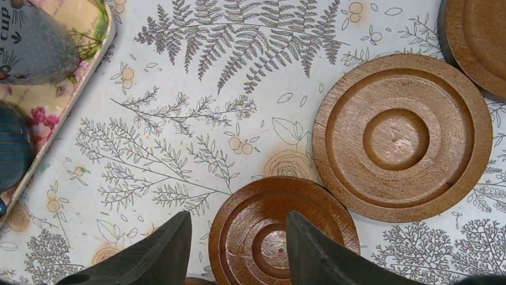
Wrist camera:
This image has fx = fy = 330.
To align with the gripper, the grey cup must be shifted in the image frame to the right.
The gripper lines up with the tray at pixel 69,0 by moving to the left.
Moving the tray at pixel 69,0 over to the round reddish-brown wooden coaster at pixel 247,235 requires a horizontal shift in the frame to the right.
